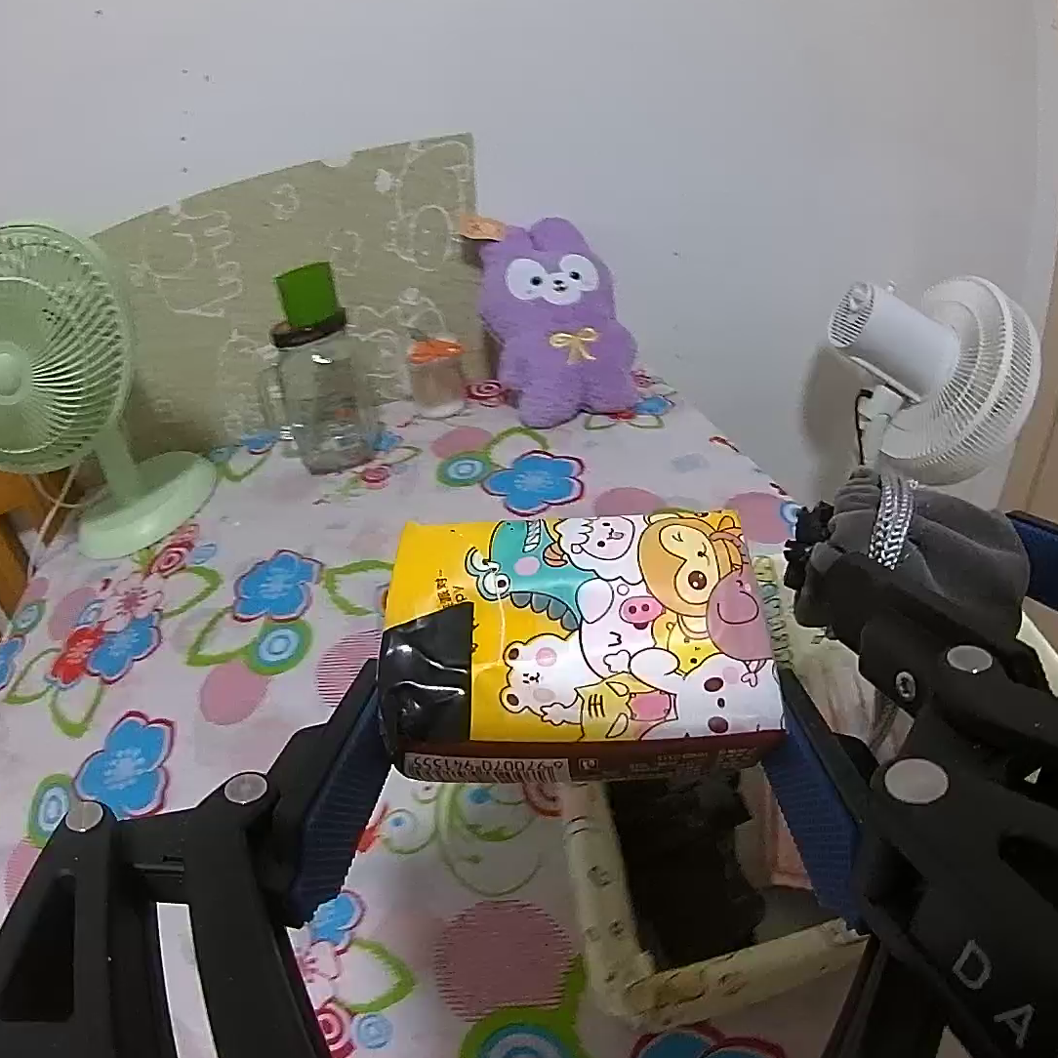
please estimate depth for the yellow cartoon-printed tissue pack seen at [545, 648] I'd estimate 4.2 inches.
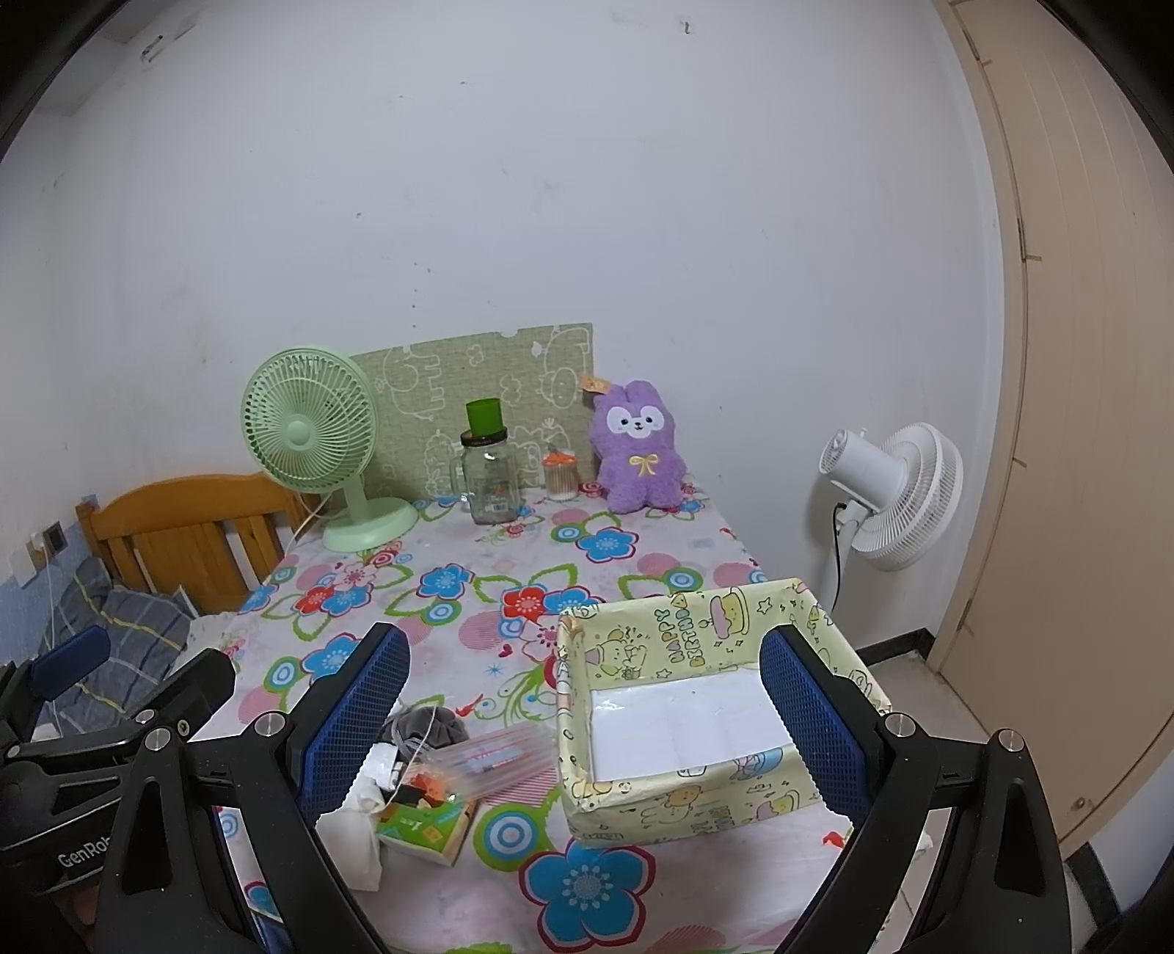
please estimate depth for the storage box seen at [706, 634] I'd estimate 13.4 inches.
